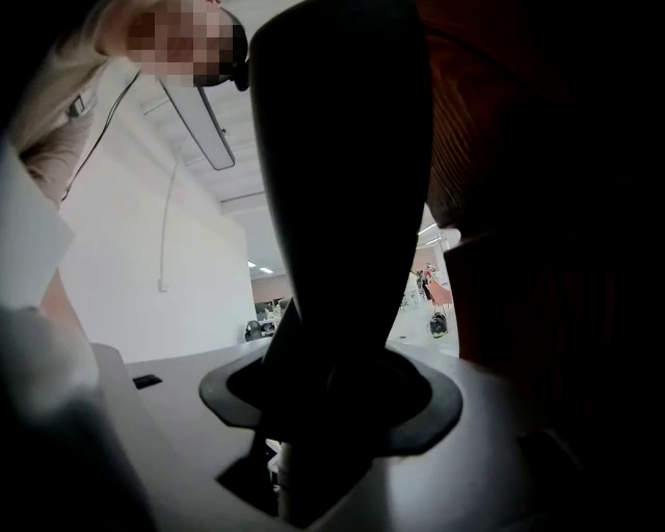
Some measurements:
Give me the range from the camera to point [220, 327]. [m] Maybe 1.512 meters.
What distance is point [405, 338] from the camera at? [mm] About 2847 millimeters.
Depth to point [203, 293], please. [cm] I'd say 134.3 centimeters.
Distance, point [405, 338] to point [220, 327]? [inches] They're about 125.4 inches apart.
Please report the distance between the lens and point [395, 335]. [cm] The camera is 321.5 centimeters from point [395, 335].
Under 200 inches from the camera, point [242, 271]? yep
